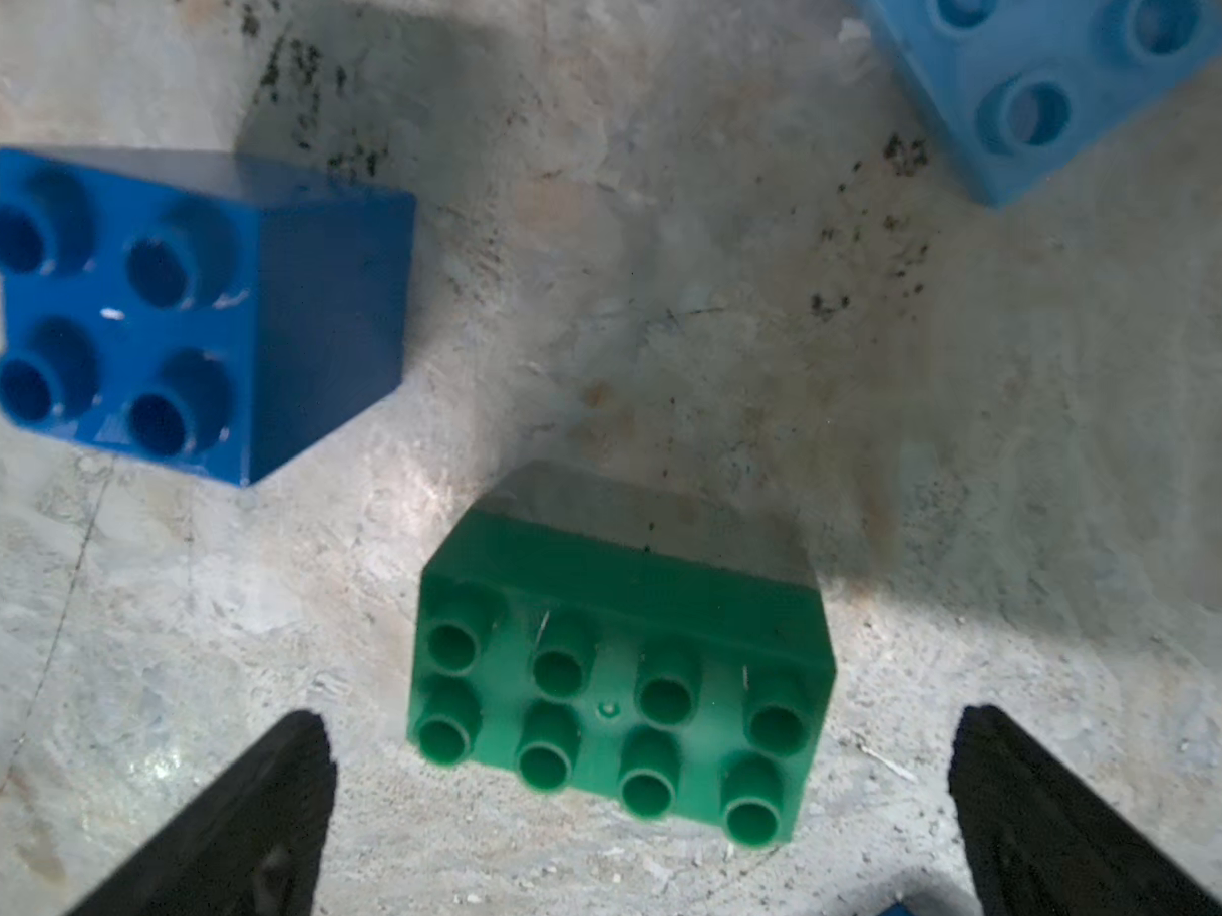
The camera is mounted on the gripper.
How far off is the green block at column 616, row 672 from whoever took this picture?

Its depth is about 10.2 centimeters.

Measure the green block at column 616, row 672 for me, longest side.

around 6.0 centimeters

